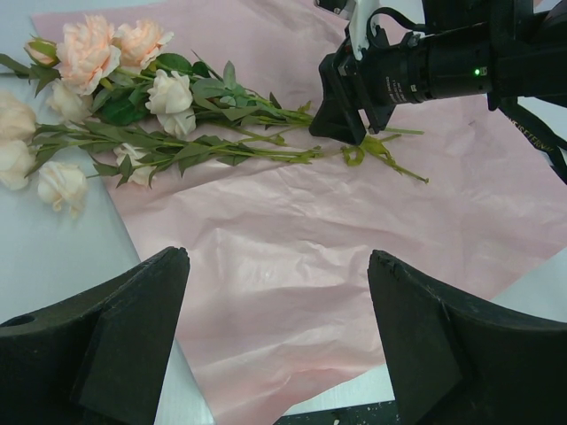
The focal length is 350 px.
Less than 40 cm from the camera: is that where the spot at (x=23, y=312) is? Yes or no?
yes
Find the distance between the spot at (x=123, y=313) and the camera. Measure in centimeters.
8.9 cm
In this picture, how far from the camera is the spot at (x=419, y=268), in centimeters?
42.2 cm
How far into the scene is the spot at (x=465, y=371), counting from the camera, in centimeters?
7.1 cm
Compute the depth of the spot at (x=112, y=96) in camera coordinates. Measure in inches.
13.4 in
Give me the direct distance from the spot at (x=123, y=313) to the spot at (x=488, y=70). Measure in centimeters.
30.8 cm
